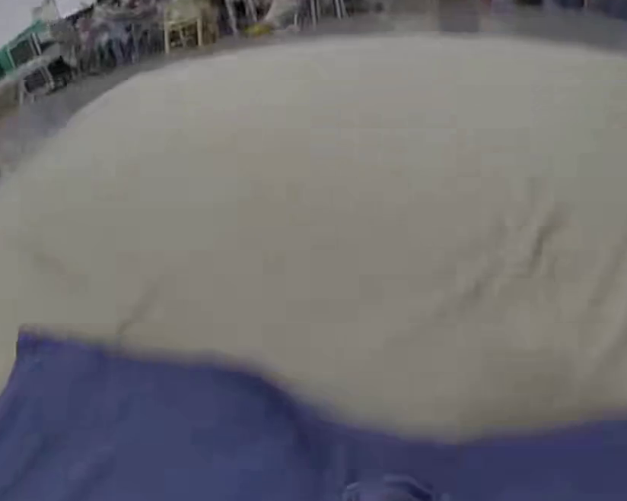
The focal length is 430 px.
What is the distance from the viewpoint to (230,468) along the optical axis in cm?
23.4

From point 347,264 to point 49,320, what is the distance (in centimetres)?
32.1

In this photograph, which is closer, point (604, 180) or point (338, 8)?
point (604, 180)

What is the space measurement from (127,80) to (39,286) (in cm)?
119.2

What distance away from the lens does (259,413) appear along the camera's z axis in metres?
0.260

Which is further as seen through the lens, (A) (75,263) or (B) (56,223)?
(B) (56,223)

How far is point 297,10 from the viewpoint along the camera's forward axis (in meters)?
4.496

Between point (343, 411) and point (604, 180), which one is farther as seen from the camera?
point (604, 180)

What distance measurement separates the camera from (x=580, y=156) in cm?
43.9

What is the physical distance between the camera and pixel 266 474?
0.740 ft

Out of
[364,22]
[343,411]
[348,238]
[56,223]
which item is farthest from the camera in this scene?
[364,22]

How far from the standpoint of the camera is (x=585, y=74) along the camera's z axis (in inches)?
27.22

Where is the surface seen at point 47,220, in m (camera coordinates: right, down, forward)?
(-0.425, -0.074, 0.630)

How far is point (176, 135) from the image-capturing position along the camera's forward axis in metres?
0.734

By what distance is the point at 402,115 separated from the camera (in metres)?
0.594

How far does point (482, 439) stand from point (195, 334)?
9.02 inches

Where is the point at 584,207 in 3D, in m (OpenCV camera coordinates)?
(0.253, -0.055, 0.362)

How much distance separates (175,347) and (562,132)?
510 millimetres

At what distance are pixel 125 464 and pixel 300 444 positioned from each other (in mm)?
129

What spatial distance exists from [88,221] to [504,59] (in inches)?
30.95

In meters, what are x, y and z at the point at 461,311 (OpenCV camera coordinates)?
(0.104, 0.041, 0.291)

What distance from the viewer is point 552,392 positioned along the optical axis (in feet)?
0.731

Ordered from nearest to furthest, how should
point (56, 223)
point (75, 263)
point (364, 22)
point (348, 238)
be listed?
point (348, 238) → point (75, 263) → point (56, 223) → point (364, 22)
